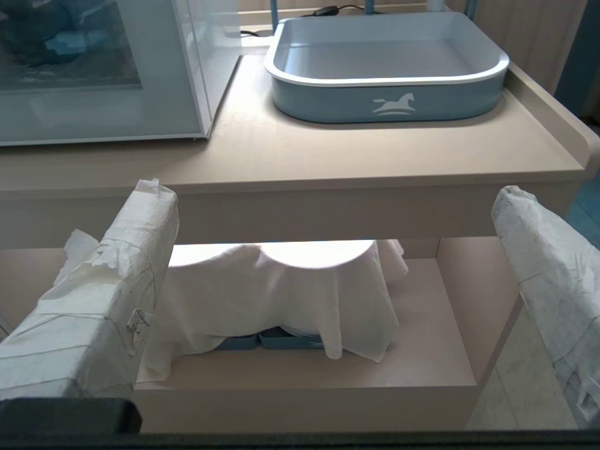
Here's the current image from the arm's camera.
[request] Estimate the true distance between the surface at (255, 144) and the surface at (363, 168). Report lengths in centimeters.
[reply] 14.3
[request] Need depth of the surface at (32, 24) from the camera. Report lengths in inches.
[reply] 17.1
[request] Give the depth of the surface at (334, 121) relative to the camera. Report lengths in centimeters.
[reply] 54.6
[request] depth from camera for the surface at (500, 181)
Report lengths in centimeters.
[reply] 44.8
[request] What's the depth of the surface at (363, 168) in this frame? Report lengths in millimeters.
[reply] 463
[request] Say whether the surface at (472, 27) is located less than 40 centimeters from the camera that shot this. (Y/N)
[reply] N
